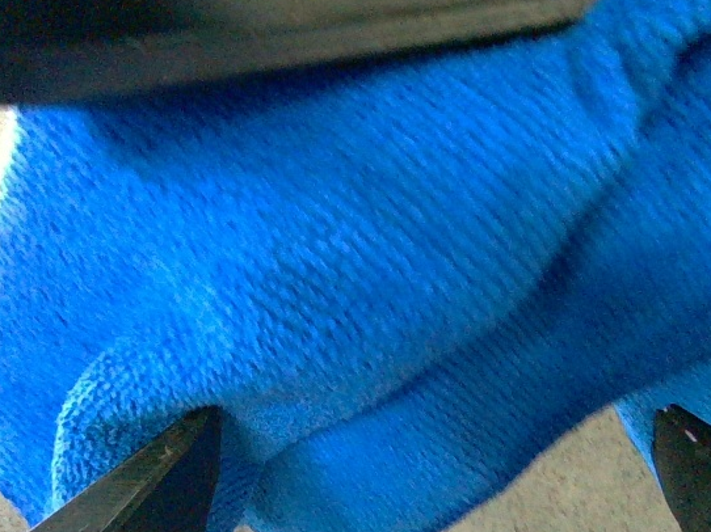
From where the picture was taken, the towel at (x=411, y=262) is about 2.7 inches away.
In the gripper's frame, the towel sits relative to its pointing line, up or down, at 1.6 inches up.
